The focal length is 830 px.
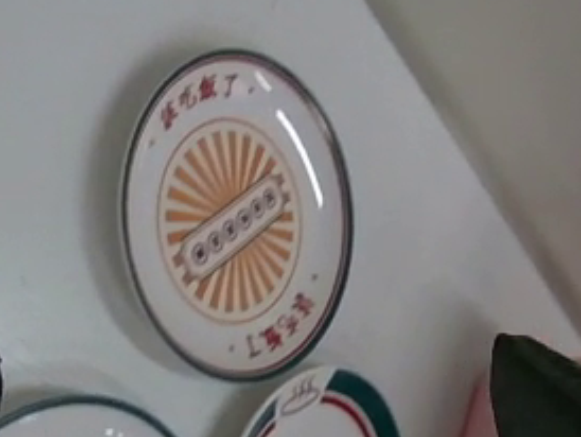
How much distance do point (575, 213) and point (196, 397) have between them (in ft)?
1.32

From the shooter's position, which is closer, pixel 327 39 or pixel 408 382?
pixel 327 39

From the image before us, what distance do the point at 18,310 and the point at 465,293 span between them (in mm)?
396

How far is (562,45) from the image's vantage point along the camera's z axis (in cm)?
55.3

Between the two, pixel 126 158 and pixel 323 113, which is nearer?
pixel 126 158

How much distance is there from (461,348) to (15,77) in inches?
16.32

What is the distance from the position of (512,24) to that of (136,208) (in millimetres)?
295

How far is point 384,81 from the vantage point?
58.3 centimetres

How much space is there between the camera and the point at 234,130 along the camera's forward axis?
1.509 ft

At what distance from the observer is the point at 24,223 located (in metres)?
0.36

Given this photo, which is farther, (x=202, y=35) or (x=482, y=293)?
(x=482, y=293)

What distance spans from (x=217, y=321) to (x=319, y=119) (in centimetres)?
14.0

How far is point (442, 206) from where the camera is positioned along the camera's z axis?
0.64m

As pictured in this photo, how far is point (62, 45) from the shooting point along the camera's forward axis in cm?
38.3

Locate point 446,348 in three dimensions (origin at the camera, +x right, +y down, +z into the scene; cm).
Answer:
(11.8, 10.0, 63.1)

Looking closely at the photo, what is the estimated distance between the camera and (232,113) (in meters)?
0.46

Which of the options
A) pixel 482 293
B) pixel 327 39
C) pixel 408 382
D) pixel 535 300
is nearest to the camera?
pixel 327 39

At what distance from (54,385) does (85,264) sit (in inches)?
2.26

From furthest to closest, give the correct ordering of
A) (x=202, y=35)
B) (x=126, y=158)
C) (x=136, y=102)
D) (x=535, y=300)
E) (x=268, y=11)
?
(x=535, y=300)
(x=268, y=11)
(x=202, y=35)
(x=136, y=102)
(x=126, y=158)

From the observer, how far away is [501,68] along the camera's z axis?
59.0 centimetres

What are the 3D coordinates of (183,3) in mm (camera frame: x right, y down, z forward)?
(-57, -113, 442)

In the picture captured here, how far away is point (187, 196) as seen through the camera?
0.43 meters

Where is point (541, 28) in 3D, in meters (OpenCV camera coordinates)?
(0.163, -0.123, 0.549)
